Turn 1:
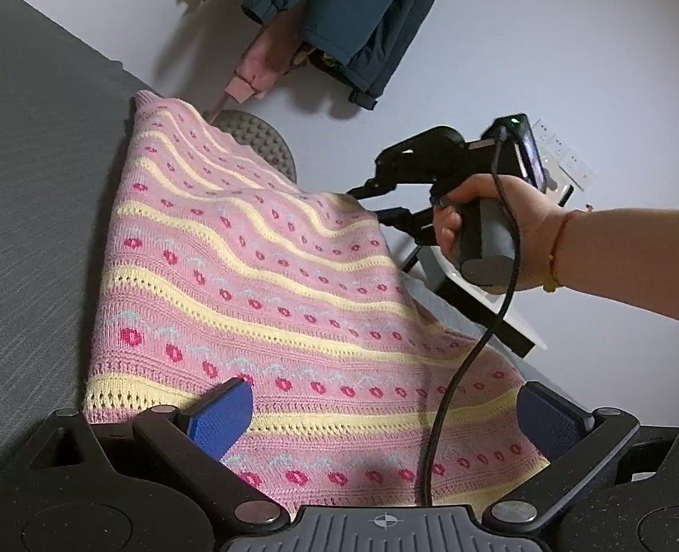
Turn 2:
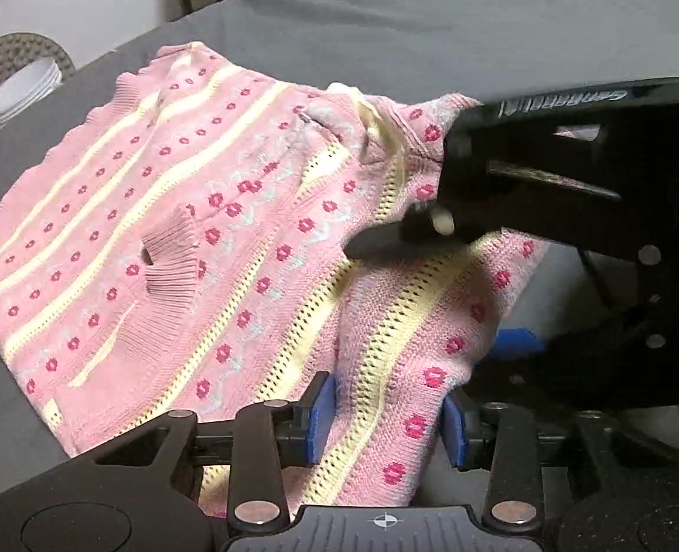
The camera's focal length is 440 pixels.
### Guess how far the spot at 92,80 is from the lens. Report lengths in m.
approx. 0.4 m

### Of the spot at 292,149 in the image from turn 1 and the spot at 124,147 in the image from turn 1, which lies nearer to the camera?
the spot at 124,147 in the image from turn 1

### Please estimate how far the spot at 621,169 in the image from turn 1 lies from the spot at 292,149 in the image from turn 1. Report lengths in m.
approx. 1.3 m

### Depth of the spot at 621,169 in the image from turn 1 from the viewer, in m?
approx. 1.4 m

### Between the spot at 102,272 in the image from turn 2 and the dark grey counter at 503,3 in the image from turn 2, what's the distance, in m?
approx. 0.5 m

